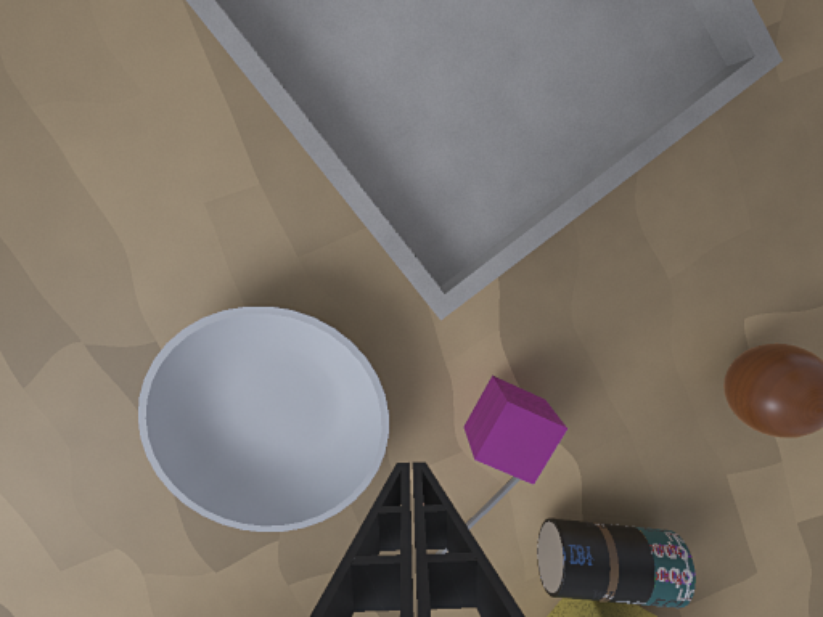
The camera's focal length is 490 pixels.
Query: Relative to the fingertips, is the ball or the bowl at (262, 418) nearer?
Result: The nearer one: the bowl.
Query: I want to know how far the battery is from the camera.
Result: I'd estimate 0.214 m.
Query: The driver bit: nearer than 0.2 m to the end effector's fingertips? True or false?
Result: True.
